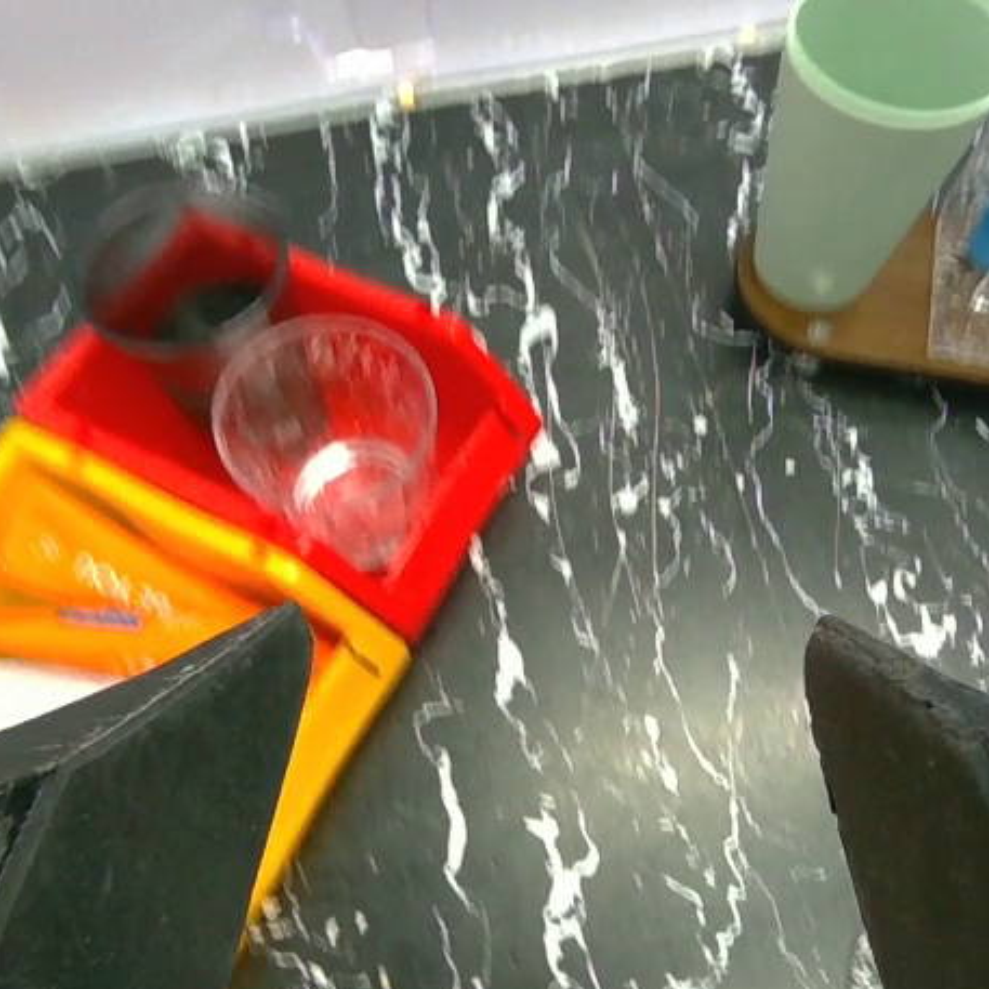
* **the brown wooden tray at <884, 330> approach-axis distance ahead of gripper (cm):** 26
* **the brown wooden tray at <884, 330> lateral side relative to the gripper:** right
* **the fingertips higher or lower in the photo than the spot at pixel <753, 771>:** higher
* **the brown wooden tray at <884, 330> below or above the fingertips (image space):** above
